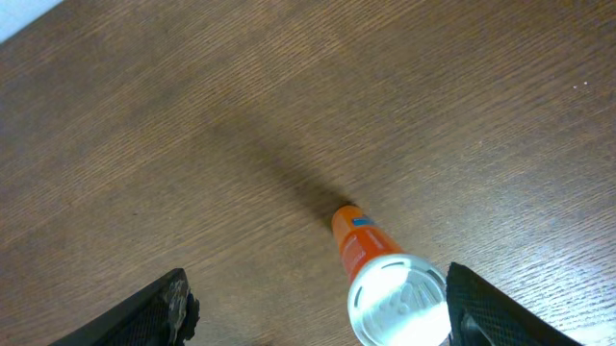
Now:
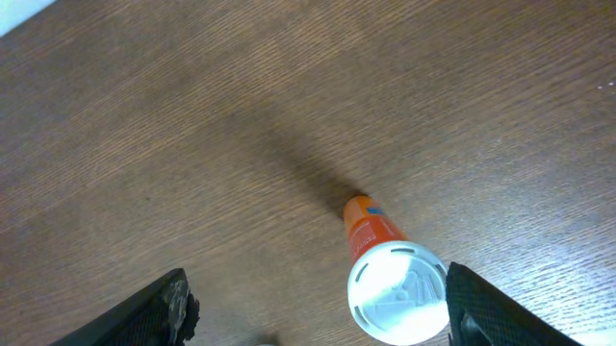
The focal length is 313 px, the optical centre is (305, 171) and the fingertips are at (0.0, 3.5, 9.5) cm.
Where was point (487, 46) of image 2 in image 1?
[464, 50]
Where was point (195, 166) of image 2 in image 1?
[181, 180]
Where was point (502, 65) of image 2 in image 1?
[480, 69]
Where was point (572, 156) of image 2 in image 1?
[552, 155]
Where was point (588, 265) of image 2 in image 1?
[574, 262]
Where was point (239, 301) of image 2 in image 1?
[230, 313]
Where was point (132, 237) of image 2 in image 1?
[120, 254]
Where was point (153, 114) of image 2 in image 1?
[137, 130]
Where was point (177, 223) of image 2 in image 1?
[165, 238]
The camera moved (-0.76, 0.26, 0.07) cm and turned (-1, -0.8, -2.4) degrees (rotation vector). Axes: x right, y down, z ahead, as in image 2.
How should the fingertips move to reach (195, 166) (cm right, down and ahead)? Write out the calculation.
In image 1: (181, 180)
Lens distortion: small
With the camera's turn undone = (181, 180) rotated by (1, 0.8, 2.4) degrees = (186, 169)
Shift in x = 186 − 195 = -9 px, too small to triangulate
Depth ≈ 25.2 cm
Right of the camera = (x − centre x) × depth / focal length = (195 − 305) × 25.2 / 313 = -8.9 cm
Down from the camera = (y − centre y) × depth / focal length = (166 − 171) × 25.2 / 313 = -0.4 cm
From the fingertips = (right, down, depth) − fingertips = (-8.9, -0.4, 25.2) − (0.0, 3.5, 9.5) = (-8.9, -3.9, 15.7) cm
Would the fingertips close on that exact spot? no
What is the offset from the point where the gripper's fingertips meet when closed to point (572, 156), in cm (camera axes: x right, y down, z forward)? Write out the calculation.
In image 1: (552, 155)
Lens distortion: small
With the camera's turn undone = (552, 155) rotated by (1, 0.8, 2.4) degrees = (560, 160)
Shift in x = 560 − 572 = -12 px
Pixels from centre = 560 − 305 = 255 px
Depth = (focal length × move right − pixels from centre × move ahead) / shift = (313 × (-0.76) − 255 × 0.07) / (-12) = (-237.88 − 17.85) / (-12) = -255.73 / (-12) = 21.3 cm
Right of the camera ≈ 18.4 cm
Down from the camera ≈ -1.1 cm
From the fingertips = (right, down, depth) − fingertips = (18.4, -1.1, 21.3) − (0.0, 3.5, 9.5) = (18.4, -4.6, 11.8) cm
Would the fingertips close on that exact spot? no
